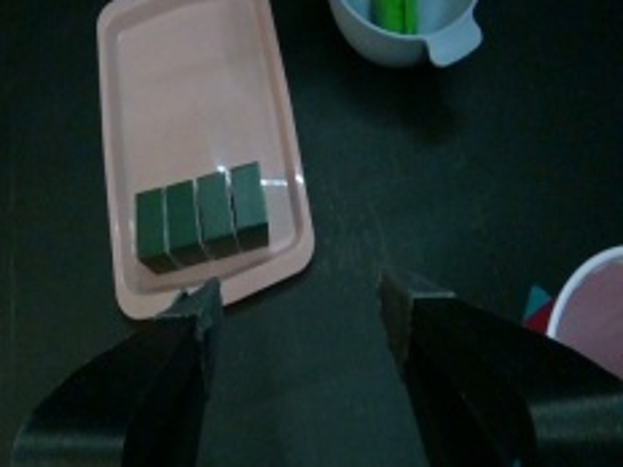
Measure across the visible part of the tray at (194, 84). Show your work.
True span ~ 15.2 cm
Opposite edges: (106, 155), (294, 123)
Span in the image = sqrt((294 - 106)**2 + (155 - 123)**2) = 191 px
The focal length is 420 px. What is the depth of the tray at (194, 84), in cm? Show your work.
Depth = focal length * true span / span in the image = 420 * 15.2 / 191 = 33.4 cm
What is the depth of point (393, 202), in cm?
32.9
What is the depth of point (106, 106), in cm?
34.7
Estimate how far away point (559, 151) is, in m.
0.335
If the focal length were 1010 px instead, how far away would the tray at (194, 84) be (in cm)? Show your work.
Depth = focal length * true span / span in the image = 1010 * 15.2 / 191 = 80.4 cm
